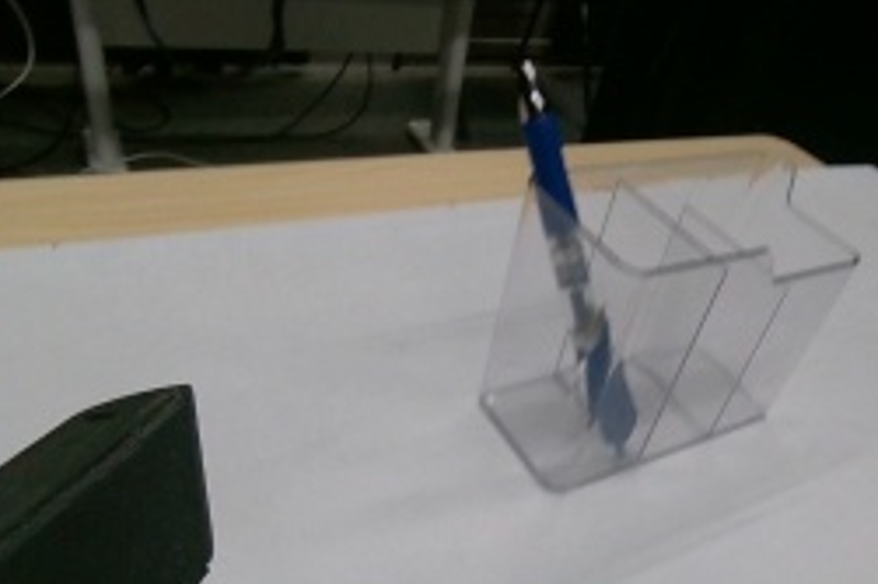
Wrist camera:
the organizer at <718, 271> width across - 14.9 centimetres.
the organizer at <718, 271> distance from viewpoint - 24.4 centimetres.
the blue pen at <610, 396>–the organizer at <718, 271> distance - 5.6 centimetres.
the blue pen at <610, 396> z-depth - 26.4 centimetres.
